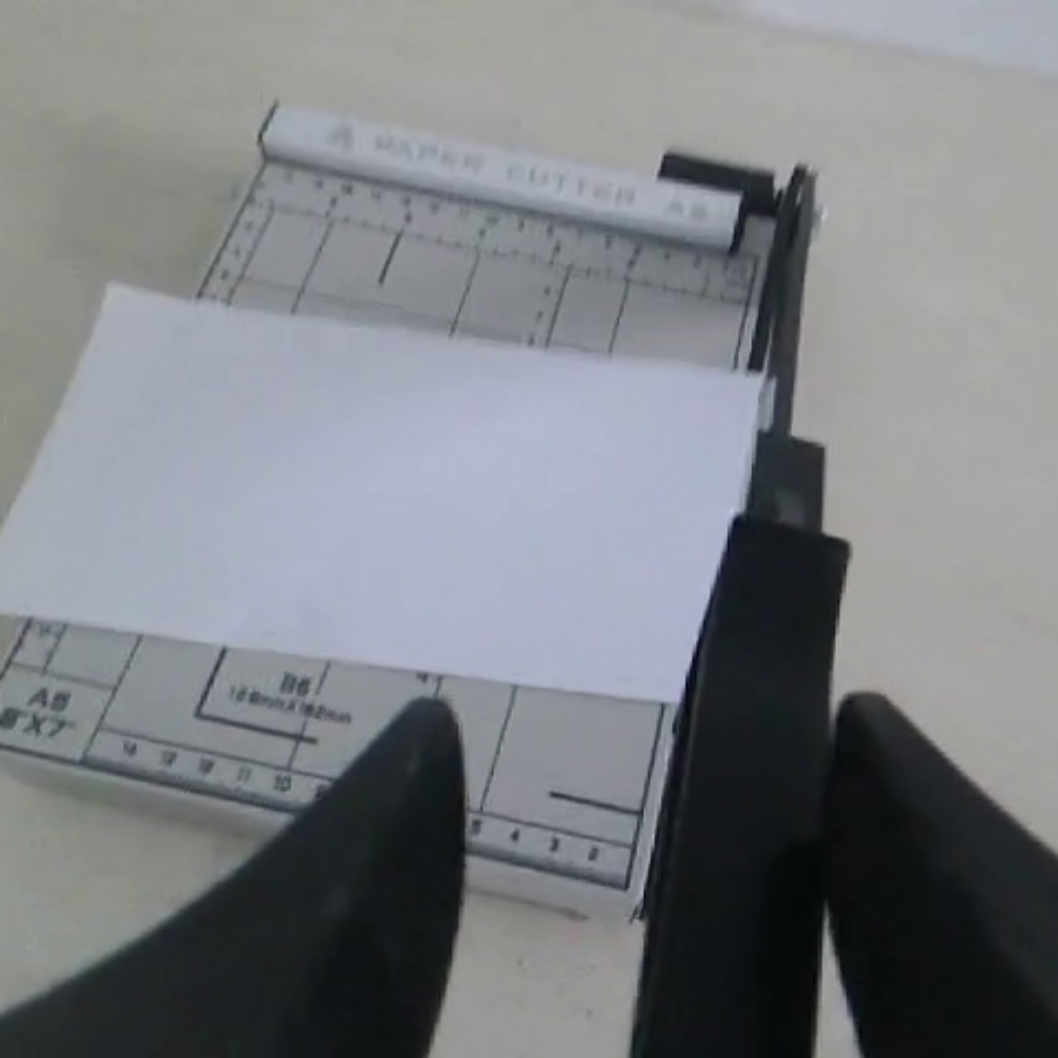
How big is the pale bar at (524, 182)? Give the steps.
Physical size ≈ 17.3 cm
Opposite edges: (263, 131), (737, 224)
Size in pixels = sqrt((737 - 263)^2 + (224 - 131)^2) = 483 px
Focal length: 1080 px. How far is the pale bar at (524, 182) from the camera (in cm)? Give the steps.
Distance = focal length * physical size / size in pixels = 1080 * 17.3 / 483 = 38.7 cm
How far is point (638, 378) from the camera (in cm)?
35.3
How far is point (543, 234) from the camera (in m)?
0.381
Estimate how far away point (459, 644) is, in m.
0.304
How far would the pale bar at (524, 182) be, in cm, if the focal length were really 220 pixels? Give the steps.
Distance = focal length * physical size / size in pixels = 220 * 17.3 / 483 = 7.9 cm
